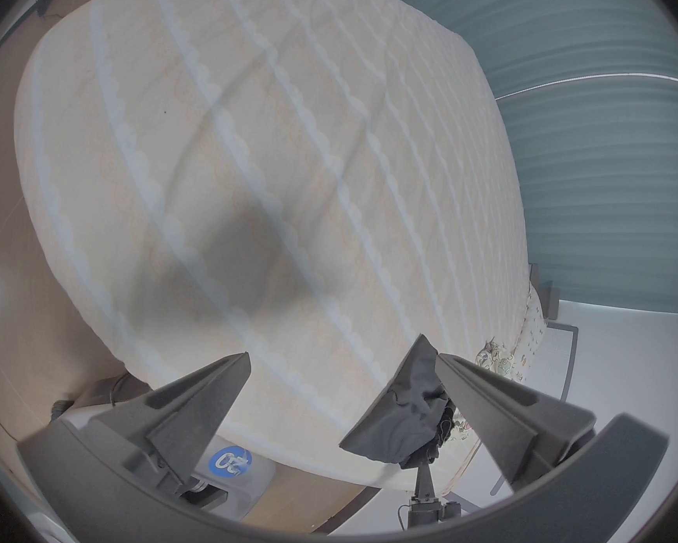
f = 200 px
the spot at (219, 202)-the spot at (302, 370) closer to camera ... The spot at (219, 202)
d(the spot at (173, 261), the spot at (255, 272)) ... 64 millimetres
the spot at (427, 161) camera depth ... 278 millimetres
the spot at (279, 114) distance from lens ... 152 millimetres
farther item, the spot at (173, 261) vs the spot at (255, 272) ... The spot at (255, 272)
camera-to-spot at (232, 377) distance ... 74 millimetres
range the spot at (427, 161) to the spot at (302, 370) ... 337 millimetres
